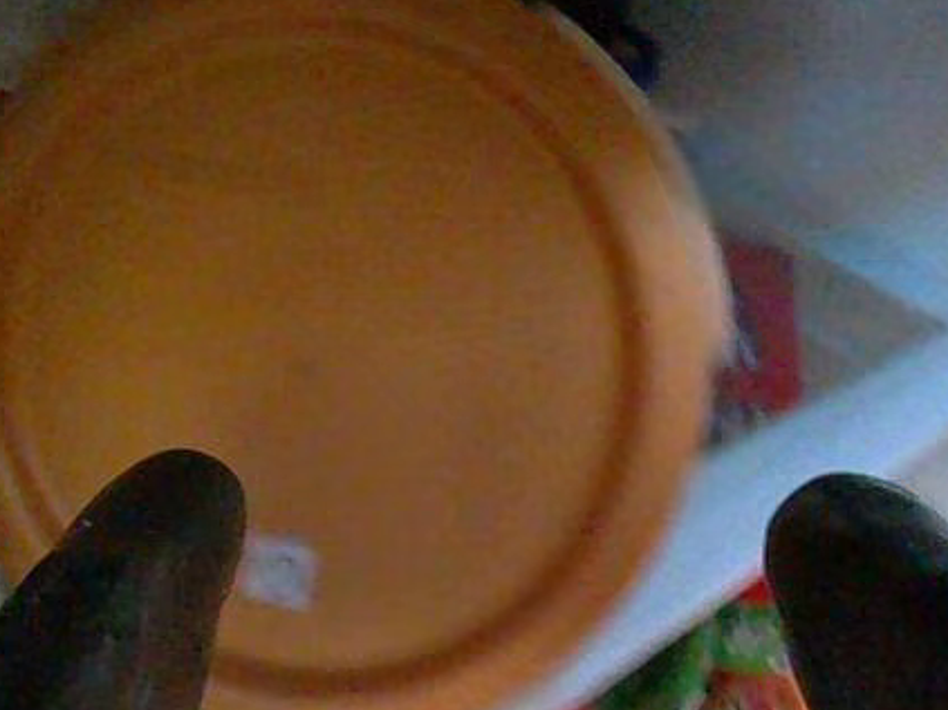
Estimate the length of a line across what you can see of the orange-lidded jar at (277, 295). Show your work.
Actual size ≈ 12.2 cm
Opposite edges: (10, 103), (644, 561)
Size in the image = √((644 − 10)² + (561 − 103)²) = 782 px
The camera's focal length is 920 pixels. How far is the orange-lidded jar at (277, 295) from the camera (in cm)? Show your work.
Distance = focal length × actual size ÷ size in the image = 920 × 12.2 ÷ 782 = 14.4 cm
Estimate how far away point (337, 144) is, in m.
0.139
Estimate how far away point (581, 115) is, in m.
0.131
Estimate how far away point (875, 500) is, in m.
0.089
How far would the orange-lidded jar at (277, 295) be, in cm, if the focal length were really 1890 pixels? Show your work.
Distance = focal length × actual size ÷ size in the image = 1890 × 12.2 ÷ 782 = 29.5 cm
